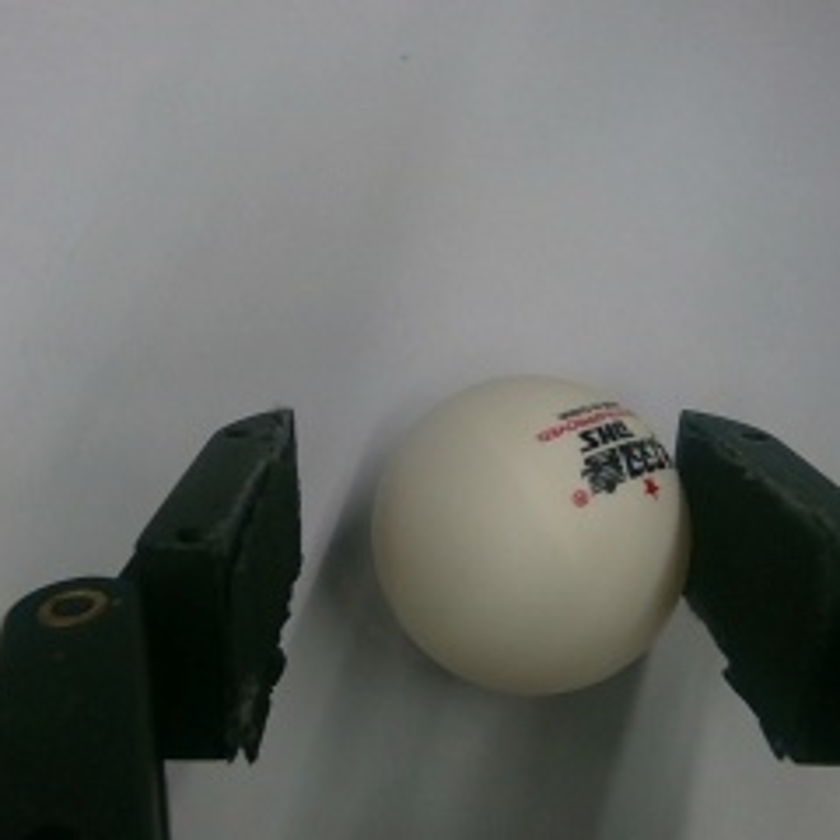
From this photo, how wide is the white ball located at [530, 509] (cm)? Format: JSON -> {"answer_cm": 3.3}
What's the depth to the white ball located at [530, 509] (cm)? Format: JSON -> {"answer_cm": 8.1}
